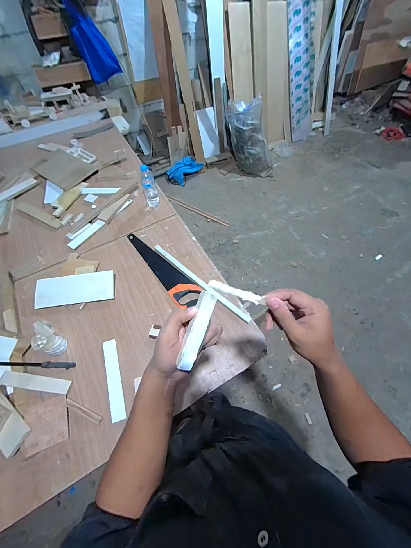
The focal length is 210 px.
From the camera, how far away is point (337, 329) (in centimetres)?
151.3

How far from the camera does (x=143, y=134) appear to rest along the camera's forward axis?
240.4cm

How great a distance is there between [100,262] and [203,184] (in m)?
1.825

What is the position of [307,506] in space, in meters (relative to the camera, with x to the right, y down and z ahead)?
(0.104, 0.237, 0.212)

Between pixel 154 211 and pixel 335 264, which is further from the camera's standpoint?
pixel 335 264

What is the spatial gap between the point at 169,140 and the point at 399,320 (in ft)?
8.639

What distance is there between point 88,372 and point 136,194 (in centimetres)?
90.0

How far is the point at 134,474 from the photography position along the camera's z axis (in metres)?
0.290

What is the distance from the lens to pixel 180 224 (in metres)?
1.065

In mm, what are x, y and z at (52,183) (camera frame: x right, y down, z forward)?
(-888, -529, 1211)

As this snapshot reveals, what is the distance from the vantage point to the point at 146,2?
5.728ft

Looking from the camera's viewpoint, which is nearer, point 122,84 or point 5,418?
point 5,418

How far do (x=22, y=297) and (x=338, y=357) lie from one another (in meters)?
1.130

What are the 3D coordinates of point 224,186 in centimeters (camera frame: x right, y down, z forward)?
(21.7, -101.5, 241.4)

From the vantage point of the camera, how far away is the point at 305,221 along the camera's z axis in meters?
2.095

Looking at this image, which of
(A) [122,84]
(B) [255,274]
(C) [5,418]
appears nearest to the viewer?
(C) [5,418]

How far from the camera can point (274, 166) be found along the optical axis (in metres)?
2.531

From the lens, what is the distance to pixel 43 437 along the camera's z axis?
639 mm

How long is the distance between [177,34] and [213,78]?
0.443 meters

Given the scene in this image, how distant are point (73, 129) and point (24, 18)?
855 mm

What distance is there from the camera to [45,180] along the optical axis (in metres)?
1.232

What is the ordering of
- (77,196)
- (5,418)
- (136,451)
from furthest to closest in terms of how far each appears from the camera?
(77,196), (5,418), (136,451)
